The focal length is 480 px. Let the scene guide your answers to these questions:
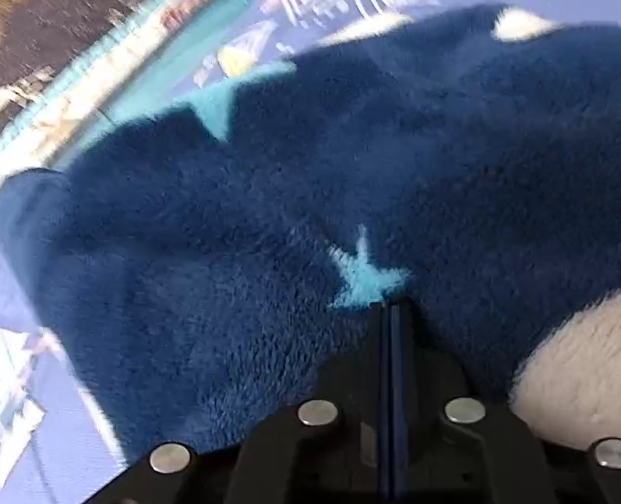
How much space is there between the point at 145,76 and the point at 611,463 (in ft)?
2.021

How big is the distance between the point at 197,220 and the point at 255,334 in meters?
0.044

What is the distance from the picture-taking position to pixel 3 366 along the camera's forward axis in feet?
1.444

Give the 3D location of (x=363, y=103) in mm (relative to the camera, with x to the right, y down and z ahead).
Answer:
(16, -46, 145)

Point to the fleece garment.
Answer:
(555, 174)

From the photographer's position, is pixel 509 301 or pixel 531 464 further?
pixel 509 301

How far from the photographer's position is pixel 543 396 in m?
0.084

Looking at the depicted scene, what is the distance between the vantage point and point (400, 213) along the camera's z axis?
0.373 feet

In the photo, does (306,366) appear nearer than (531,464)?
No

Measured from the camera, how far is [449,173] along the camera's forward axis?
0.359 ft

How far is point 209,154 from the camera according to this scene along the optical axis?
152mm

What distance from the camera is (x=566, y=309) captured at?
0.290 ft

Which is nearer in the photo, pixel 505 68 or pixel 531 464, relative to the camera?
pixel 531 464

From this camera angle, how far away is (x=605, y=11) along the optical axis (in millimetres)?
223

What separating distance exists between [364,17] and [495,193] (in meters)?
0.256

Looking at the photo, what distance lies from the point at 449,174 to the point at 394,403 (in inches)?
2.21

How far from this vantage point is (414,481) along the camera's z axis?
6.8cm

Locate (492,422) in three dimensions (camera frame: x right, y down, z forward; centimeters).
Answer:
(2.9, 2.9, 7.2)
